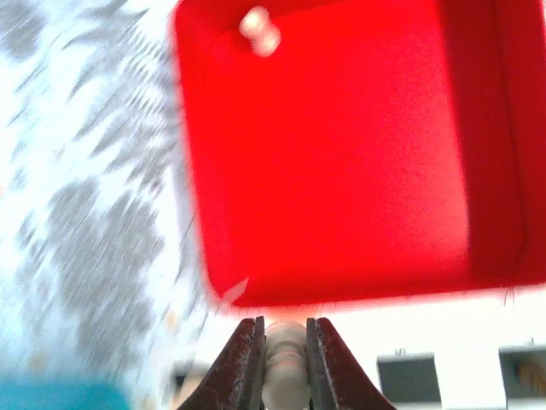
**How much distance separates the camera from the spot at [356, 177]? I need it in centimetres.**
approximately 24.1 centimetres

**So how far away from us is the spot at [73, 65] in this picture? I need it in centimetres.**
approximately 29.1 centimetres

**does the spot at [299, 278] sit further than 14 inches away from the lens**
no

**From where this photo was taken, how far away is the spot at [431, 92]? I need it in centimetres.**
approximately 22.8 centimetres

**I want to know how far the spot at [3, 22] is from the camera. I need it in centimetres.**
approximately 30.5 centimetres

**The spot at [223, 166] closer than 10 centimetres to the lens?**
no

